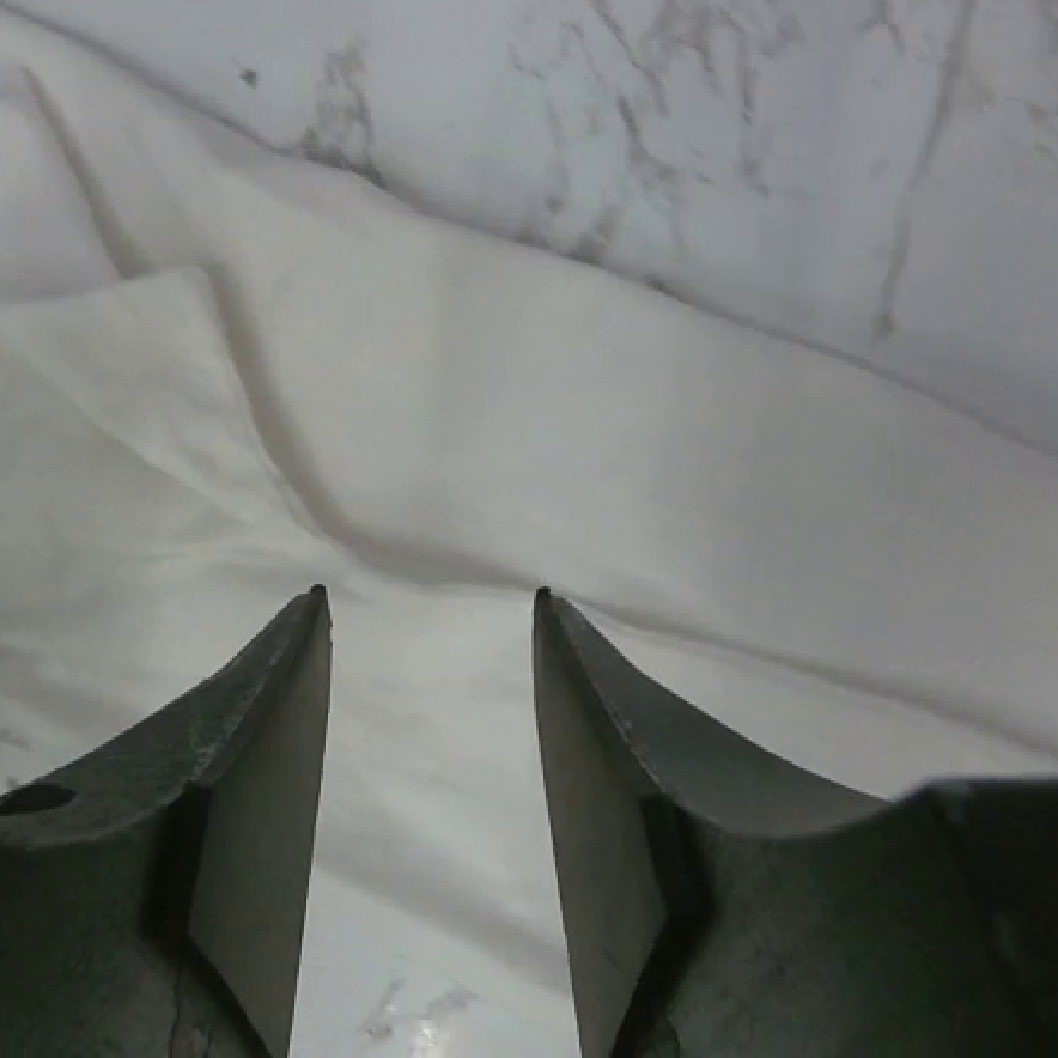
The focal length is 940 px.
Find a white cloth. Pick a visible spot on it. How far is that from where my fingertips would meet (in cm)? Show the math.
Where the fingertips would meet: at (431, 616), depth ≈ 14.9 cm
White cloth: at (147, 377), depth ≈ 29.8 cm
Forward = object depth − fingertip depth = 29.8 − 14.9 = 14.9 cm
Right of the fingertips ≈ -9.3 cm
Down from the fingertips ≈ -5.5 cm
Total distance = √(forward² + right² + down²) = √(14.9² + (-9.3)² + (-5.5)²) = 18.4 cm
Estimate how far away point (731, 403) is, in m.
0.23
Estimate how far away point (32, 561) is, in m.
0.33
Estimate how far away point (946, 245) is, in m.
0.21
